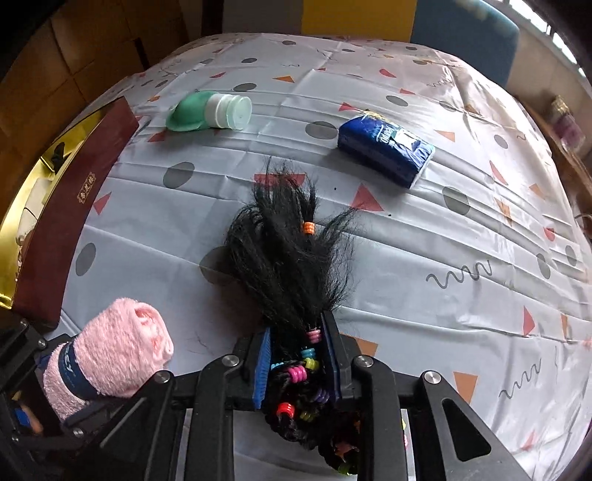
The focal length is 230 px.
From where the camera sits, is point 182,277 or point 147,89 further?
point 147,89

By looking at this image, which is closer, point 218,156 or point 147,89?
point 218,156

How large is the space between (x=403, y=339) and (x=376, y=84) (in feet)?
1.09

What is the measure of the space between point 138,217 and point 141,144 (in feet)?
0.38

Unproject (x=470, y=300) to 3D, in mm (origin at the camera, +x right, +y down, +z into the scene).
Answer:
(126, 30, 125)

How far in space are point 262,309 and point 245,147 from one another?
0.15 meters

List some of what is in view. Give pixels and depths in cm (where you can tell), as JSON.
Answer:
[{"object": "white cap", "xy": [211, 111], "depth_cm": 16.8}, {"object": "open gold-lined box", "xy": [70, 207]}, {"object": "blue tissue pack", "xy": [385, 146], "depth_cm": 14.9}, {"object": "black hairpiece", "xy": [285, 252], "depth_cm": 10.8}]

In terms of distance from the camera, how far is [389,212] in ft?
0.50

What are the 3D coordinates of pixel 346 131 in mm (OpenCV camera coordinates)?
(42, -102, 159)

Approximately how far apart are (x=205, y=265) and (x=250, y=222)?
4.5cm

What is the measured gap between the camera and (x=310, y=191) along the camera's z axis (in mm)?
155

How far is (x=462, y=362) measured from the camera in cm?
10.8

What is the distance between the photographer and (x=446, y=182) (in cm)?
16.6

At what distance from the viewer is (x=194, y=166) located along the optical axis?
17.3cm

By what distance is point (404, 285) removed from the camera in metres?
0.13

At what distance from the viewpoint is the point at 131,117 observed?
0.640 ft

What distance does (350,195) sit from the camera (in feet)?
0.52

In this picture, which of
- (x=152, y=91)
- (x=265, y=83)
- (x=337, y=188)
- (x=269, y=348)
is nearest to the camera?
(x=269, y=348)
